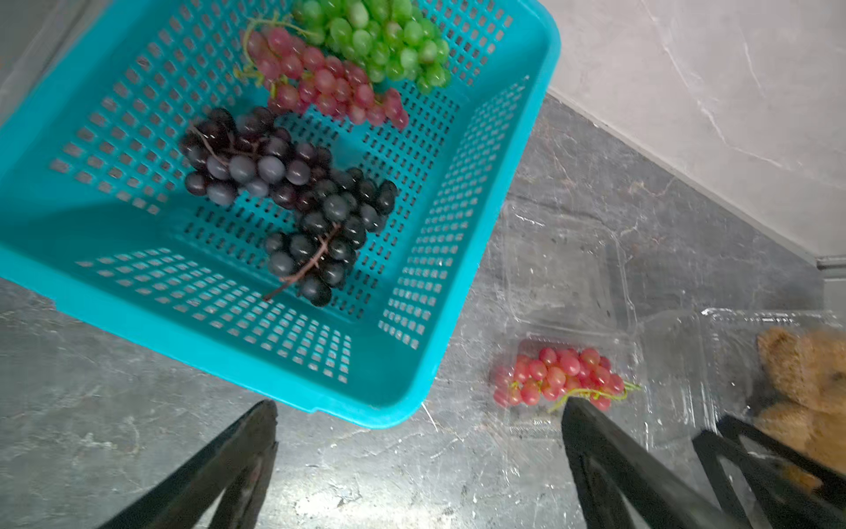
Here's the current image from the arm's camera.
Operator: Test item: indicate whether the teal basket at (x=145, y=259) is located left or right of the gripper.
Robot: Left
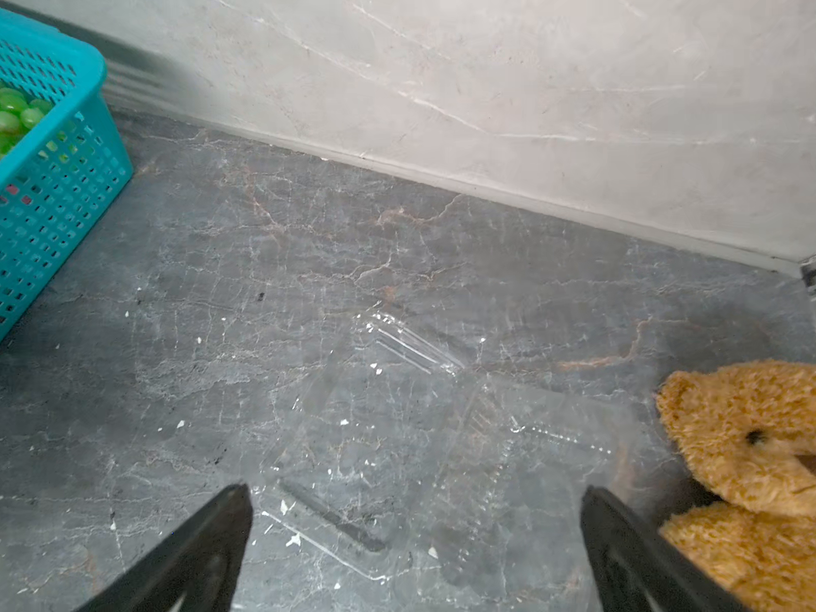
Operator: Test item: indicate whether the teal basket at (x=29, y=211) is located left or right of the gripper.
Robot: Left
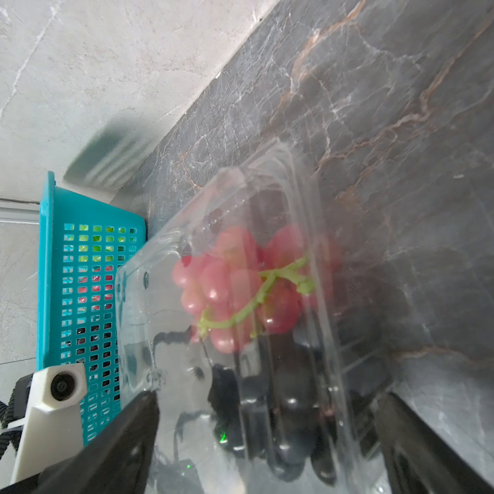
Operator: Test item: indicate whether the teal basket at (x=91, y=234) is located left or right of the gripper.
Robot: Left
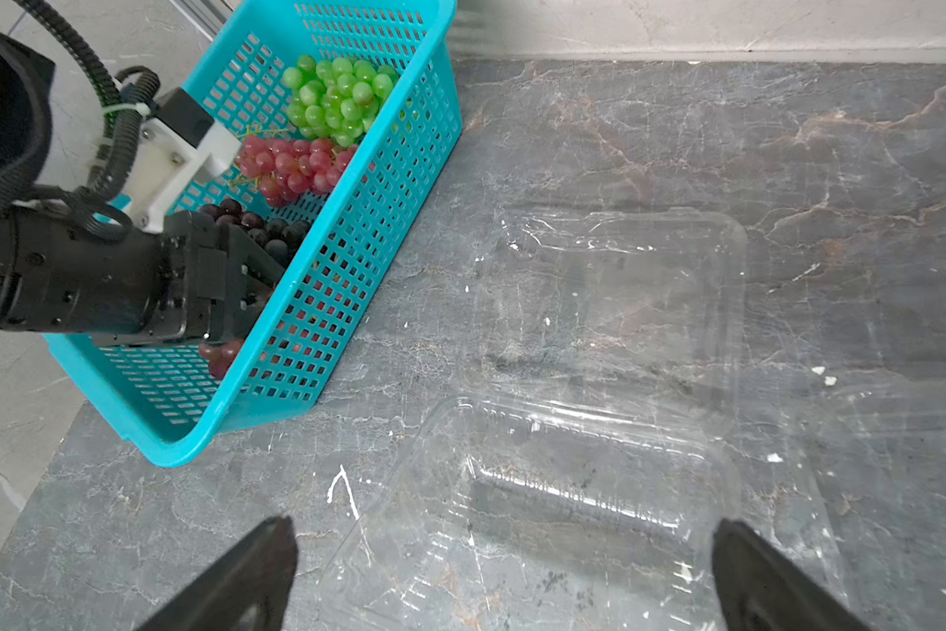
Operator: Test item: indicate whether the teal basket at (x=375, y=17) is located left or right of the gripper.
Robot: Left
